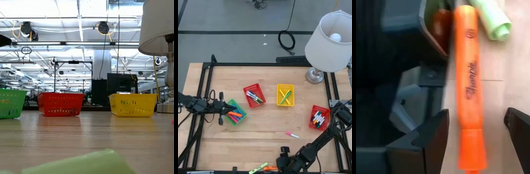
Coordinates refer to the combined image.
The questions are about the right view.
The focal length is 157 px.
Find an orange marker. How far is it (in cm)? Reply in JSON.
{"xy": [468, 92], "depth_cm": 10.0}
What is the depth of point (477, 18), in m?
0.118
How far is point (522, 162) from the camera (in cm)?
8.6
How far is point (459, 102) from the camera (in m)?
0.101
